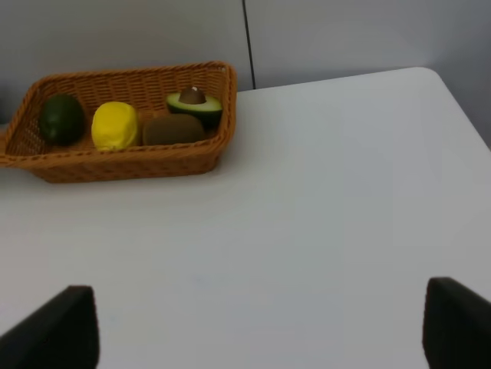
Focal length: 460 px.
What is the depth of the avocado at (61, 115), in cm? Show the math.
Actual span ≈ 7.3 cm
Endpoints: (61, 94), (61, 144)
Span in the image = 144 - 94 = 50 px
Depth = focal length · actual span / span in the image = 460 · 7.3 / 50 = 67.2 cm
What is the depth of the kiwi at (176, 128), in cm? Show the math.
Actual span ≈ 7.5 cm
Endpoints: (142, 131), (201, 126)
Span in the image = √((201 - 142)² + (131 - 126)²) = 59 px
Depth = focal length · actual span / span in the image = 460 · 7.5 / 59 = 58.5 cm
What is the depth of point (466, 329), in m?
0.098
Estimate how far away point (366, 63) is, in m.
0.737
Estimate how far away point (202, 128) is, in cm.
60.3
